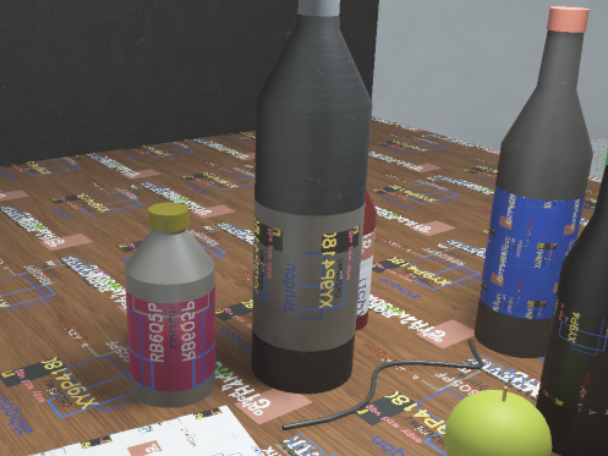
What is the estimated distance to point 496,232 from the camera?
67.5 centimetres

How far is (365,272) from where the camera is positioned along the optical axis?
0.706 metres

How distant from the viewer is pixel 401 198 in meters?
1.117

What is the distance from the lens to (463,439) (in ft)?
1.624

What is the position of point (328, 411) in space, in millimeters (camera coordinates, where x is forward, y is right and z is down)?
(596, 19, 145)

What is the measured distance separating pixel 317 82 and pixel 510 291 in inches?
10.66

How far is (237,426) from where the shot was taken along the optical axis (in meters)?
0.517

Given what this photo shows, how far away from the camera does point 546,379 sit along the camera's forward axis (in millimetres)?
558

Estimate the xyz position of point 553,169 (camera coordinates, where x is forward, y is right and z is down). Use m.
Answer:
(0.628, 0.204, -0.048)

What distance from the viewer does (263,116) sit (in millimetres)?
558

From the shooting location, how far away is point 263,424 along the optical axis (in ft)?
1.886

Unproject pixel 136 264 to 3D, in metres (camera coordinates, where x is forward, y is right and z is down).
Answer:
(0.564, -0.126, 0.028)

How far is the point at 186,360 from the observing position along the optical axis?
1.900 feet

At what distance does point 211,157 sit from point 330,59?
0.767m
